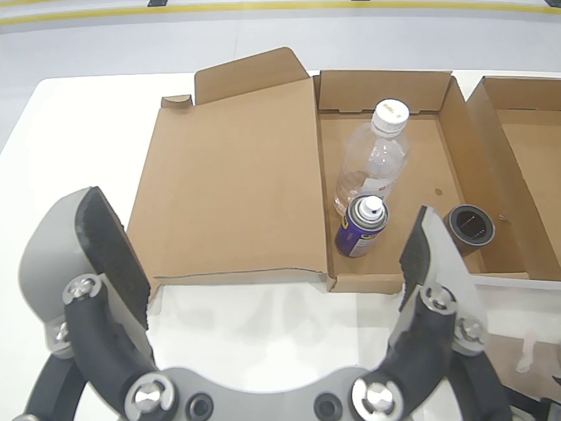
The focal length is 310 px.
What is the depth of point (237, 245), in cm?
37.5
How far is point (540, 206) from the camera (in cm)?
41.8
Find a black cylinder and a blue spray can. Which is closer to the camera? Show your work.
Black cylinder: pixel (471, 223), depth ≈ 35.0 cm
Blue spray can: pixel (362, 223), depth ≈ 31.5 cm
Depths: 31.5 < 35.0
Closer: blue spray can
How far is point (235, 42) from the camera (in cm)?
194.1
